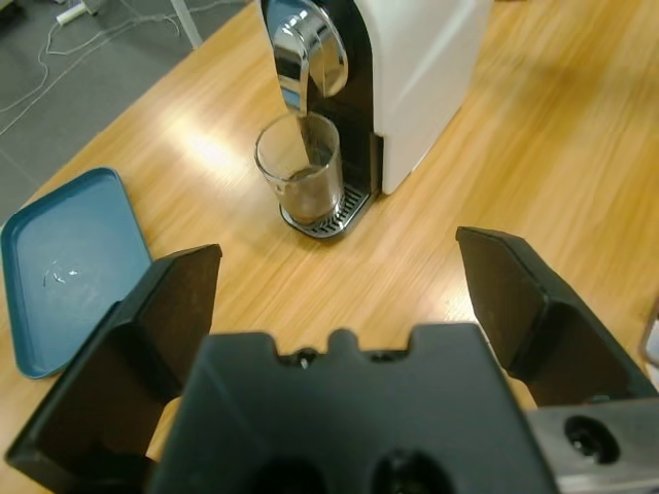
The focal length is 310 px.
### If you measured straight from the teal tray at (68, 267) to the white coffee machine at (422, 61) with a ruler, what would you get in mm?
437 millimeters

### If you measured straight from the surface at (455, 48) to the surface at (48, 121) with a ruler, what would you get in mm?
2317 millimeters

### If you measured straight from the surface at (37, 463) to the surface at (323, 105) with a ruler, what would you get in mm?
268 millimeters

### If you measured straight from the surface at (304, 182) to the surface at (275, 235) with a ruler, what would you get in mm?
115 millimeters

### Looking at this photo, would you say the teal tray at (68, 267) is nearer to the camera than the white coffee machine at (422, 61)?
No

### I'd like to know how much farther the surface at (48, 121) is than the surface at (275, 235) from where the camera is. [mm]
1327 millimeters

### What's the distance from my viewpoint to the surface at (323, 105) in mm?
254 millimeters

